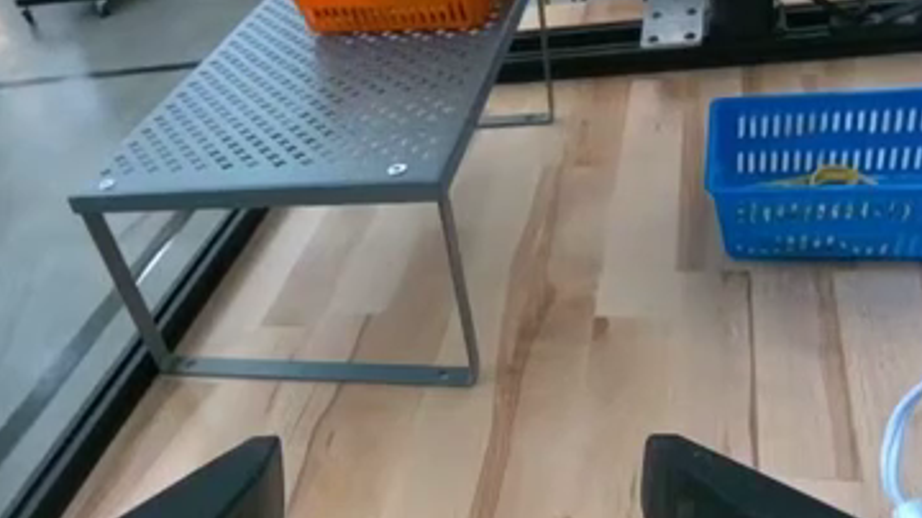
For this frame, decide whether the end effector is aligned with the grey stand near <308, 121> to within 1.2 inches. Nope
Tell me the distance from the viewpoint to the grey stand near <308, 121>. Reply in plain English. Approximately 18.2 inches.
